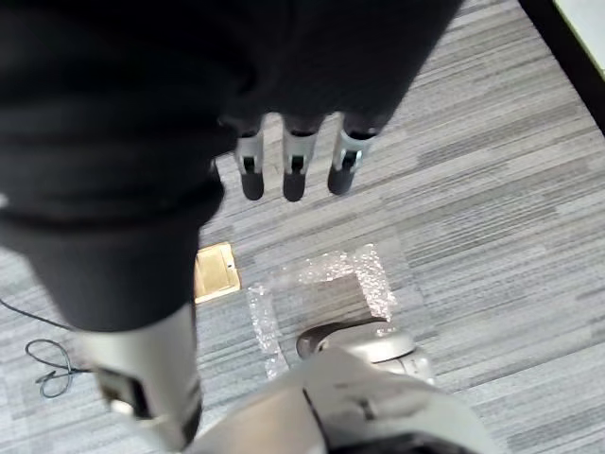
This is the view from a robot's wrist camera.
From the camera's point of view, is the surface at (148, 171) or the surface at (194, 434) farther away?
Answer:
the surface at (194, 434)
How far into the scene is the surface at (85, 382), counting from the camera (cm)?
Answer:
about 66.4 cm
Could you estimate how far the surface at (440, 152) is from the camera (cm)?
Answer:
about 65.5 cm
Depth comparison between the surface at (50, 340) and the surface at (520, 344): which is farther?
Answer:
the surface at (50, 340)
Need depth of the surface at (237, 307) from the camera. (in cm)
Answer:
about 65.2 cm
